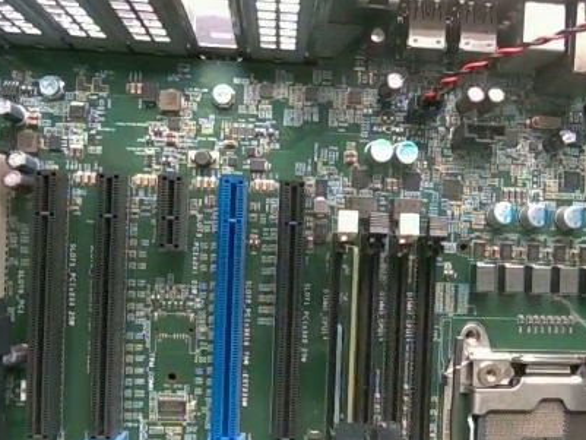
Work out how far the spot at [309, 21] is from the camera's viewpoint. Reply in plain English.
Approximately 17.1 centimeters.
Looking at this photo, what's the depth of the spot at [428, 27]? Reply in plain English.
Maybe 19.4 centimeters.
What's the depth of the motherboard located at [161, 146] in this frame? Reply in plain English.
That's 20.7 centimeters.
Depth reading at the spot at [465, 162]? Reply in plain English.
I'd say 20.9 centimeters.
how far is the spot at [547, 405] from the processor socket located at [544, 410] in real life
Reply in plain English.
The distance is about 0.2 centimeters.
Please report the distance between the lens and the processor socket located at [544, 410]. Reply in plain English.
Depth: 20.3 centimeters.
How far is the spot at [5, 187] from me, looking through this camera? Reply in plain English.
The camera is 20.0 centimeters from the spot at [5, 187].
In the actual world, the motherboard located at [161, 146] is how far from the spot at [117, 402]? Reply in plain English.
Approximately 9.0 centimeters.
